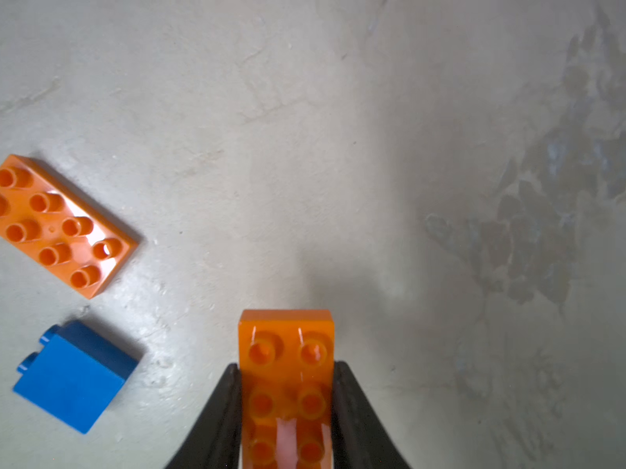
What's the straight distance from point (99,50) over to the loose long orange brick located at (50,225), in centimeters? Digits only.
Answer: 8.2
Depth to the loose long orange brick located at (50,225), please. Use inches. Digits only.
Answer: 4.4
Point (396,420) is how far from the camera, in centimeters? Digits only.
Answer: 17.6
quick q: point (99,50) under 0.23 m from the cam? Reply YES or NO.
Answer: YES
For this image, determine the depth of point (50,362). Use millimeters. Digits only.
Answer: 111
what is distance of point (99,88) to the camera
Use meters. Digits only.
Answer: 0.119
